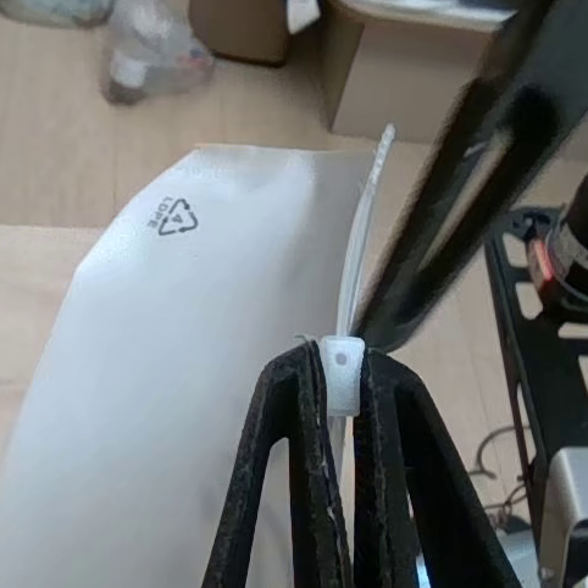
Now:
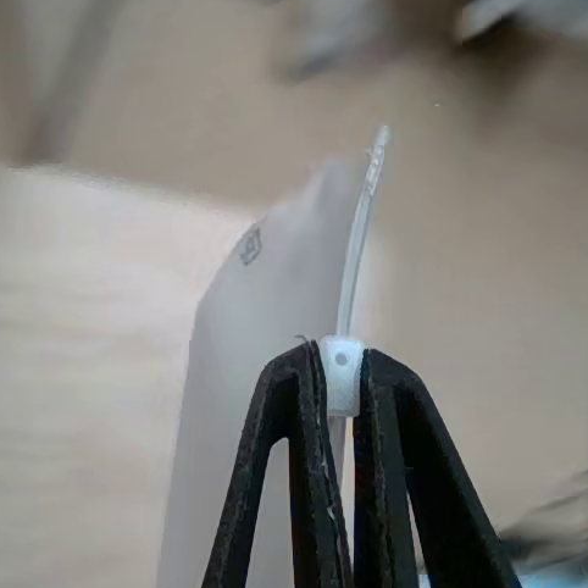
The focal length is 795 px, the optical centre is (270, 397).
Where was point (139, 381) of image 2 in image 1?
out of view
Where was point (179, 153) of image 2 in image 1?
[13, 195]
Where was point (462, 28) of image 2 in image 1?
[278, 38]
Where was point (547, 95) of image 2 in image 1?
[369, 93]
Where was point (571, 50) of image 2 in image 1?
[385, 47]
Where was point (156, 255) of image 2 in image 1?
out of view
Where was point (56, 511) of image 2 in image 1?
out of view
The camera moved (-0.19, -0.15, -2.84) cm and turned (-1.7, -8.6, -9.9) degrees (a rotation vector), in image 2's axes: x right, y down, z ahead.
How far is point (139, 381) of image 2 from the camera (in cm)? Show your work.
In image 1: out of view, so can't triangulate
Depth by eye ≈ 34.3 cm
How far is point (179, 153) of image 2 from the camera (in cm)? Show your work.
In image 1: (13, 195)
Lens distortion: small
With the camera's turn undone = (13, 195) rotated by (1.7, 8.6, 9.9) degrees = (176, 147)
Shift in y = 147 - 153 = -6 px, too small to triangulate
Depth by eye ≈ 141.6 cm
